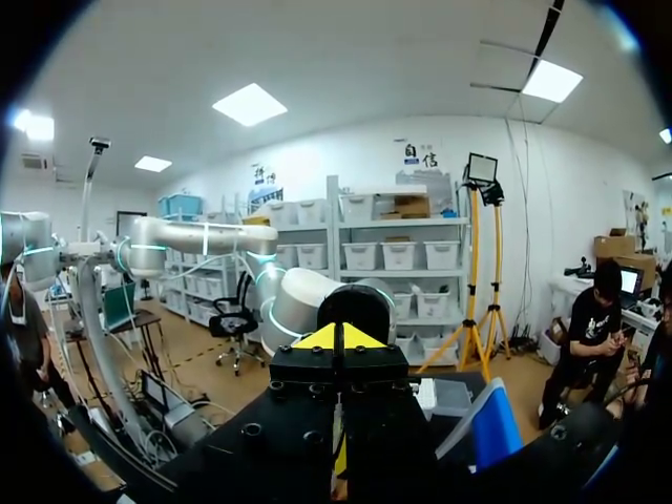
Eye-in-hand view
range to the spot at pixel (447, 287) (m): 1.76
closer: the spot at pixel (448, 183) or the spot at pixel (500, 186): spot at pixel (500, 186)
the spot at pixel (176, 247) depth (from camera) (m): 0.54
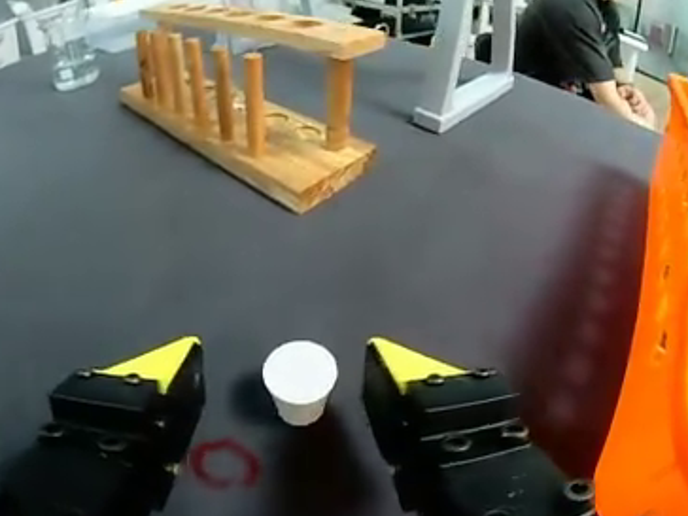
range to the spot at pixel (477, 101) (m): 0.31
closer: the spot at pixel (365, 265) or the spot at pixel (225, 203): spot at pixel (365, 265)
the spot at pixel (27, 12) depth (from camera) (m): 1.04
